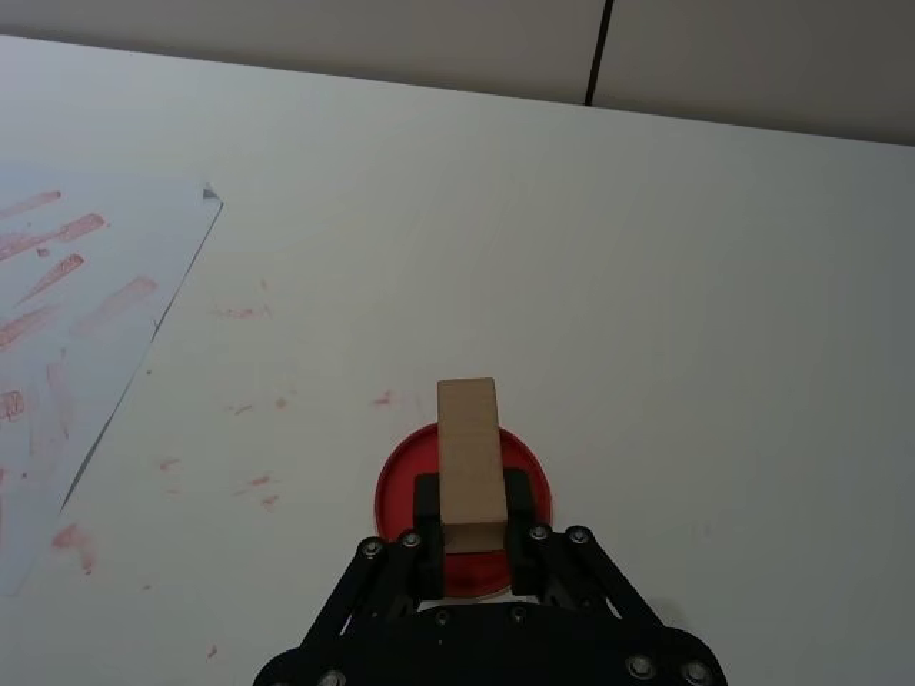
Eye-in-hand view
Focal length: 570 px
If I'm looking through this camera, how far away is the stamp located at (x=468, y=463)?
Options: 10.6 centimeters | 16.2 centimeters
16.2 centimeters
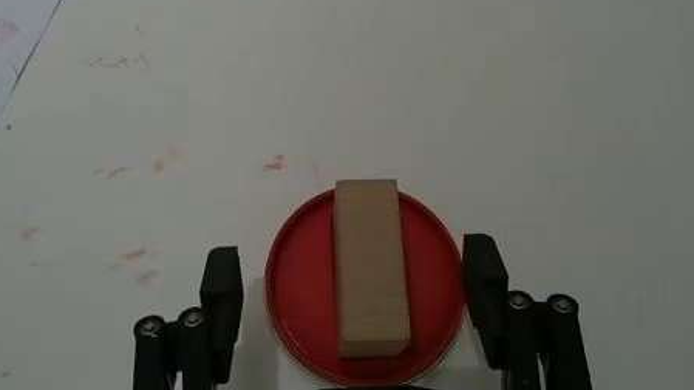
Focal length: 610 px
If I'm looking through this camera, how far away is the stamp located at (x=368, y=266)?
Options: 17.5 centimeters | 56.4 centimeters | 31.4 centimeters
17.5 centimeters
